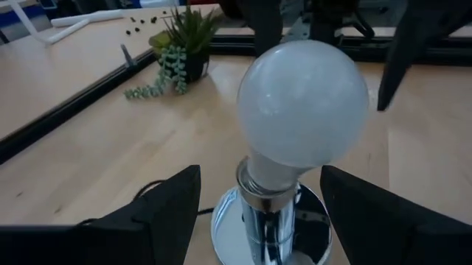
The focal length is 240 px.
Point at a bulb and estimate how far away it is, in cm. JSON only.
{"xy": [304, 95], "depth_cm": 7.9}
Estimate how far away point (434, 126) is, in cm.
27.4
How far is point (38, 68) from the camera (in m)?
0.619
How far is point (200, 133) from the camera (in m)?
0.321
